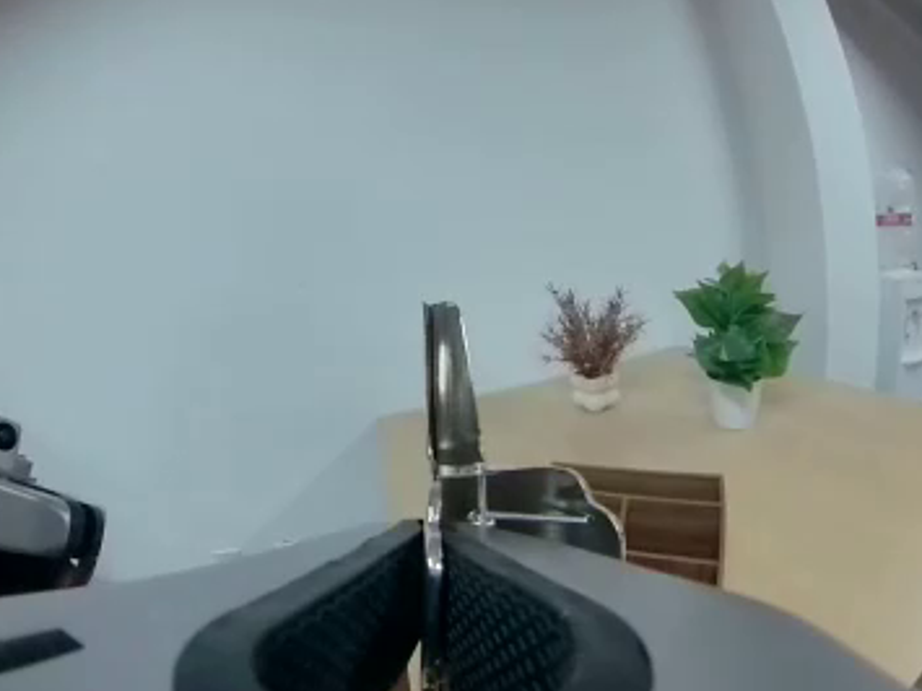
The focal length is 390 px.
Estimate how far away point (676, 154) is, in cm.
109.7
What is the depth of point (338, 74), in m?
0.902
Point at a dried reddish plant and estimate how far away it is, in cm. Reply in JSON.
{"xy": [585, 336], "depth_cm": 79.9}
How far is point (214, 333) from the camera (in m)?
0.927
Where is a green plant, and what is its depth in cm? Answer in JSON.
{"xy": [746, 341], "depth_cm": 54.3}
